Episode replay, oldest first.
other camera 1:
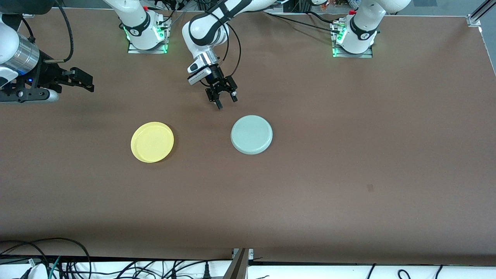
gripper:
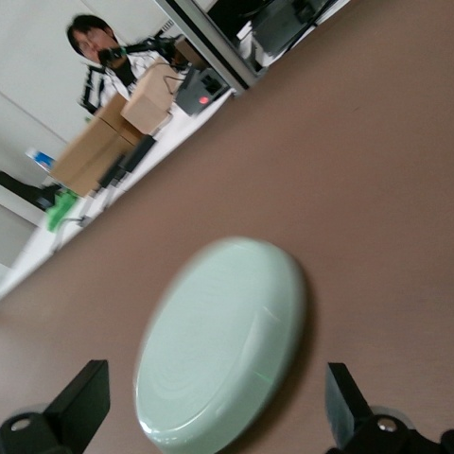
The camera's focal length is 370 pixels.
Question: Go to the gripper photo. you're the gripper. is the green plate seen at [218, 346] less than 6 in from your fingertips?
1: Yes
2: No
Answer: 1: Yes

